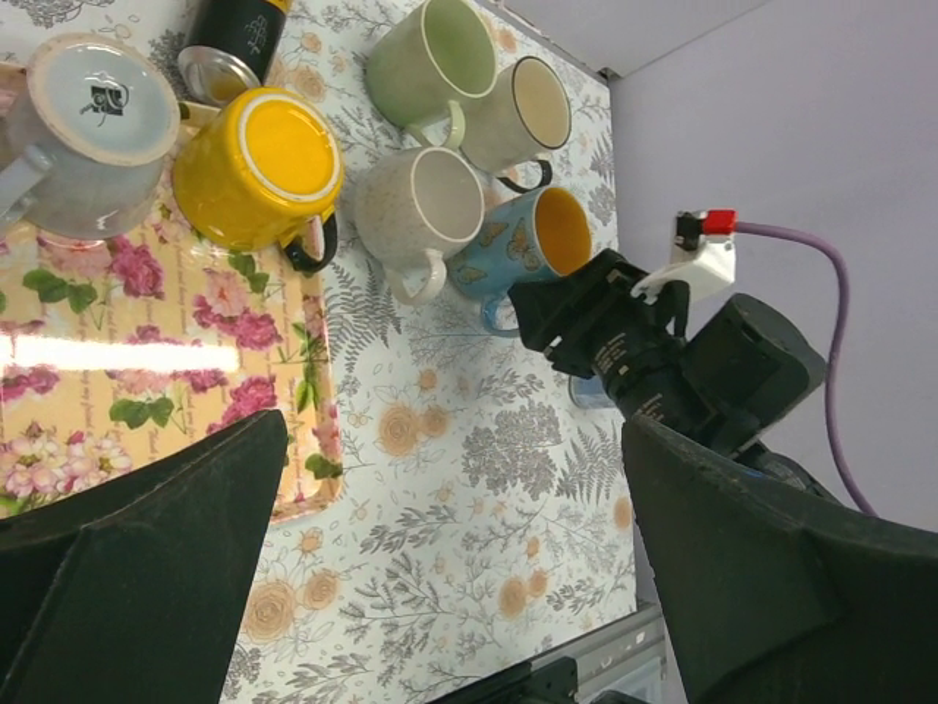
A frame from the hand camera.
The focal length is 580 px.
1. Suppose a lens blur is added that grows stronger with distance from the camera. Which of the white mug located at [519, 123] or the yellow mug located at [261, 172] would be more blurred?
the white mug
2. Would the yellow mug located at [261, 172] mostly fit inside a crop of the image's left half?
yes
3. First claim: the white mug located at [519, 123] is not nearer the camera than the yellow mug located at [261, 172]. Second claim: the yellow mug located at [261, 172] is not nearer the camera than the white mug located at [519, 123]. Which is mistaken, the second claim or the first claim?
the second claim
4. Pulling a string tight with the white mug located at [519, 123] as the anchor and the yellow mug located at [261, 172] as the far end, which way does it stretch in the image, left or right?
left
5. To approach the white mug located at [519, 123] from its side facing toward the gripper, should you come in from the left or right, in the camera's view?
left
